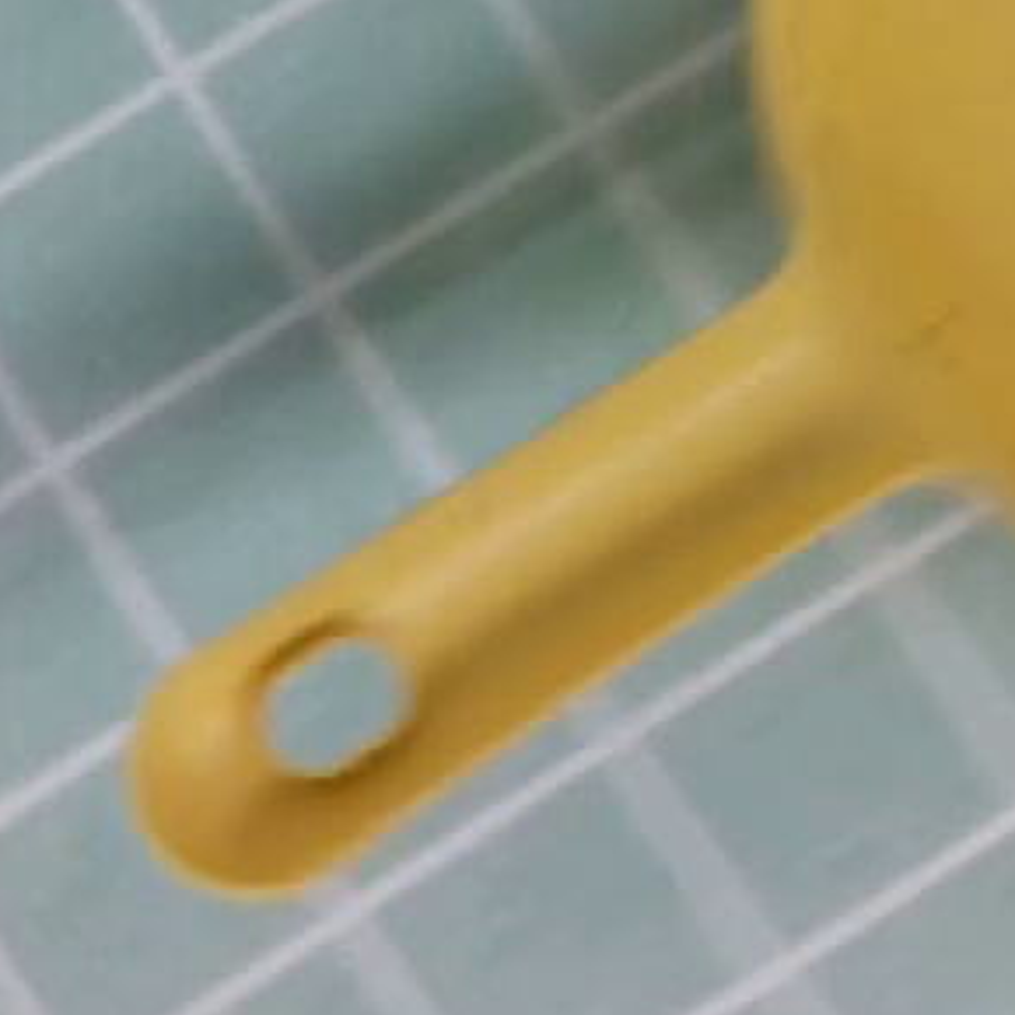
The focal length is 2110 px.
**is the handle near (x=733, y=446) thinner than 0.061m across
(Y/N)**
Y

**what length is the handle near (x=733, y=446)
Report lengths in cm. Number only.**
10.4

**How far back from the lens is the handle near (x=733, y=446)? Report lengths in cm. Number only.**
26.4

